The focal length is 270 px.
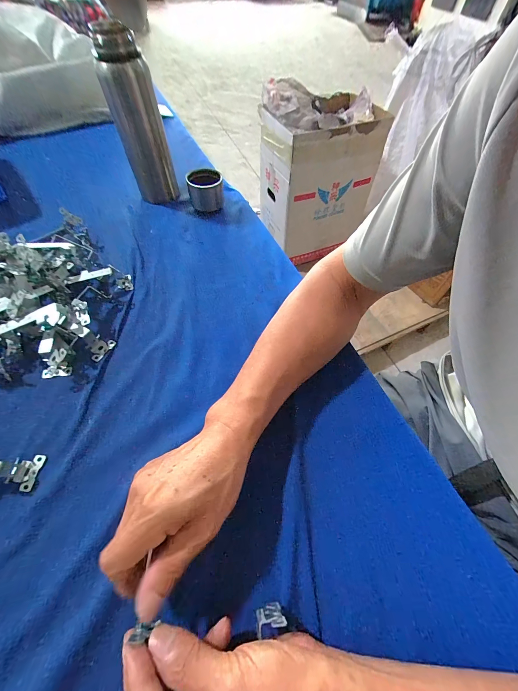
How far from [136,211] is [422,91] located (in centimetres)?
128.0

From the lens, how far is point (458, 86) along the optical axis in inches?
39.00

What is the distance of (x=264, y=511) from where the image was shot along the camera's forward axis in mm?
272

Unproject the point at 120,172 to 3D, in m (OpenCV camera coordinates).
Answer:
(-0.258, -0.321, 0.501)

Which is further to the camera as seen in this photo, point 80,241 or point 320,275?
point 80,241

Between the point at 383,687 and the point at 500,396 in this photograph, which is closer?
the point at 383,687

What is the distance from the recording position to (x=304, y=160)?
899mm

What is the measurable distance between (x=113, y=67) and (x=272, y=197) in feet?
2.81

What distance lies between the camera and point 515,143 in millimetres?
165

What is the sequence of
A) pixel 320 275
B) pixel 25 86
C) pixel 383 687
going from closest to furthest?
pixel 383 687 < pixel 320 275 < pixel 25 86

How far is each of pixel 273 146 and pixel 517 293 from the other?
1019mm

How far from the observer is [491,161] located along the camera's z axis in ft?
0.57

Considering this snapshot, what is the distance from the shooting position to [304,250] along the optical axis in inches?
48.60

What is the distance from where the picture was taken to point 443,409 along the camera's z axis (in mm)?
374

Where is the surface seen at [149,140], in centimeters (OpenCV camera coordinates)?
(-18.8, -35.4, 46.5)

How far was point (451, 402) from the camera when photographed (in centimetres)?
37.9

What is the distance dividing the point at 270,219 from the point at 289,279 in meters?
0.95

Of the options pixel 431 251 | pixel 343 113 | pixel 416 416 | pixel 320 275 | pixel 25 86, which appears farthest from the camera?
pixel 343 113

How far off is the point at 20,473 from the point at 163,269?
0.30 metres

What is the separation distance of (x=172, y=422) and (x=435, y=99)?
1.49 meters

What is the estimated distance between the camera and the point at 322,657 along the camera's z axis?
0.17 meters

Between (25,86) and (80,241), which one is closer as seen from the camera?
(80,241)

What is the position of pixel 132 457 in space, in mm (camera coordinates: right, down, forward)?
(-128, 114, 273)
